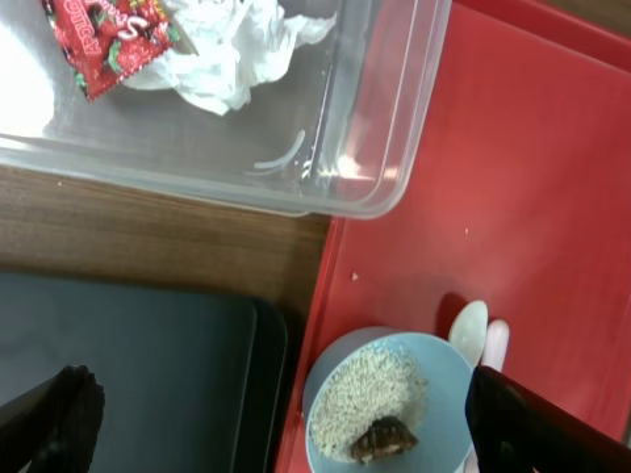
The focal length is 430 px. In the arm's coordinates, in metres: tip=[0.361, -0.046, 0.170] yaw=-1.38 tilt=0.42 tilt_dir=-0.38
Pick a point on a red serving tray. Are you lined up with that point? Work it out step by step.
Red serving tray: pixel (534, 225)
Going straight down, the gripper lands at: (215, 261)
Offset right in the picture ≈ 0.238 m
Offset up in the picture ≈ 0.021 m
Picture right, in the arm's axes = (cos(yaw), sin(yaw)) = (cos(-1.38), sin(-1.38)) = (0.190, -0.982)
Picture up, in the arm's axes = (-sin(yaw), cos(yaw)) = (0.982, 0.190)
Move = offset right × picture right + offset up × picture up = 0.238 × (0.190, -0.982) + 0.021 × (0.982, 0.190) = (0.066, -0.230) m
Goal = tip + move = (0.361, -0.046) + (0.066, -0.230) = (0.427, -0.276) m
Distance to move = √(0.066² + (-0.230)²) = 0.239 m
Lined up (within 0.02 m)? 0.239 ≥ 0.02, so no
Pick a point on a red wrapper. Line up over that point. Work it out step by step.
Red wrapper: pixel (116, 33)
Going straight down, the gripper lands at: (215, 261)
Offset right in the picture ≈ -0.050 m
Offset up in the picture ≈ 0.120 m
Picture right, in the arm's axes = (cos(yaw), sin(yaw)) = (cos(-1.38), sin(-1.38)) = (0.190, -0.982)
Picture up, in the arm's axes = (-sin(yaw), cos(yaw)) = (0.982, 0.190)
Move = offset right × picture right + offset up × picture up = -0.050 × (0.190, -0.982) + 0.120 × (0.982, 0.190) = (0.108, 0.072) m
Goal = tip + move = (0.361, -0.046) + (0.108, 0.072) = (0.469, 0.026) m
Distance to move = √(0.108² + 0.072²) = 0.130 m
Lined up before the move (within 0.02 m)? 0.130 ≥ 0.02, so no
